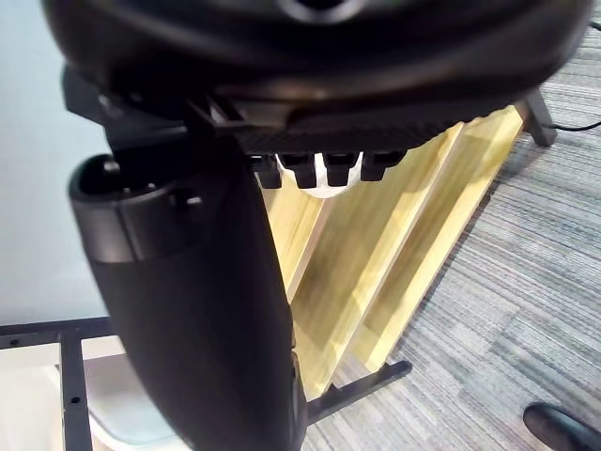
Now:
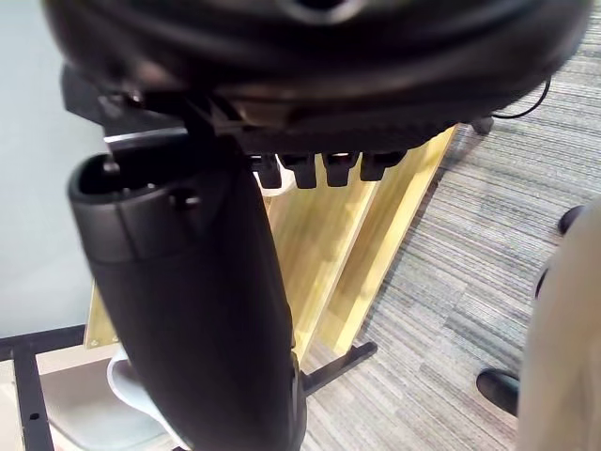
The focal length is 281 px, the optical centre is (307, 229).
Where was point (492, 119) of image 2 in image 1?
[555, 131]
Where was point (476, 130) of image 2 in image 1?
[537, 142]
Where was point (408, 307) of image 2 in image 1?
[450, 327]
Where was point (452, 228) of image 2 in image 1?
[504, 246]
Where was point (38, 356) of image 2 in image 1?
[83, 342]
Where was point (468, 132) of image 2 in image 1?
[527, 144]
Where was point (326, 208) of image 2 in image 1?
[371, 215]
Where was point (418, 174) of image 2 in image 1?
[470, 186]
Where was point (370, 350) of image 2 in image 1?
[403, 370]
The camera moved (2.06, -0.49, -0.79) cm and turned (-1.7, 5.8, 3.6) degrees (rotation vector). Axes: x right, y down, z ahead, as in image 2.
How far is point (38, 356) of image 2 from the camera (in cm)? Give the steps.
Match in image 1: (83, 342)
Lens distortion: too large to triangulate
Depth by eye ≈ 36.1 cm
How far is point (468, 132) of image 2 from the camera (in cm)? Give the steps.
Match in image 1: (527, 144)
Lens distortion: small
With the camera's turn undone = (527, 144) rotated by (1.7, -5.8, -3.6) degrees = (481, 129)
Shift in x = 481 − 468 = 13 px
Pixels from centre = 481 − 307 = 174 px
Depth = (focal length × move right − pixels from centre × move ahead) ÷ shift = (281 × 2.06 − 174 × (-0.79)) ÷ 13 = (578.86 − (-137.46)) ÷ 13 = 716.32 ÷ 13 = 55.1 cm
